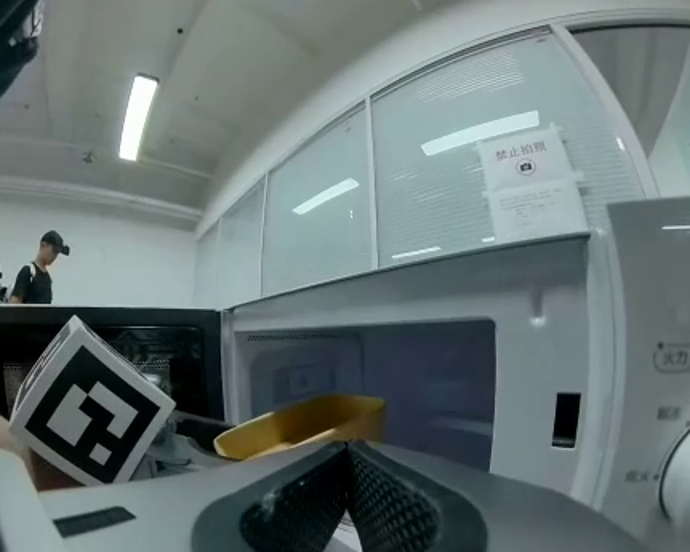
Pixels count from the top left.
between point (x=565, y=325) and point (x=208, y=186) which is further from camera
point (x=208, y=186)
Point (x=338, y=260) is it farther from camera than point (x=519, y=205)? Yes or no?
Yes.
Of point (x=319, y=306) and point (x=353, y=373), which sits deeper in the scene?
point (x=353, y=373)
